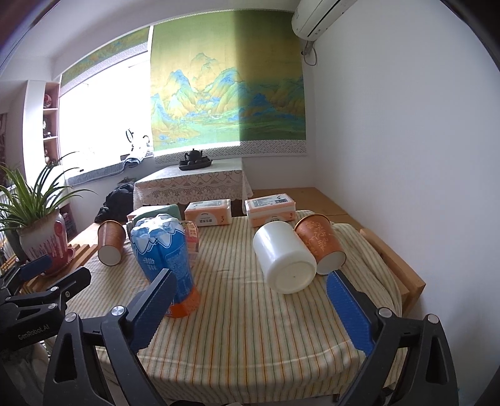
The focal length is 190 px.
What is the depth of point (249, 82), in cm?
148.2
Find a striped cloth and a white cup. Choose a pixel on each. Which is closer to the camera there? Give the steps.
Striped cloth: at (252, 343), depth: about 18.7 cm
White cup: at (287, 262), depth: about 23.2 cm
Depths: 18.7 < 23.2
Answer: striped cloth
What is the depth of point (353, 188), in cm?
118.3
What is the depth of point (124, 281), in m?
0.279
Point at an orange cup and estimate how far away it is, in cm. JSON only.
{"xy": [112, 234], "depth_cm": 32.6}
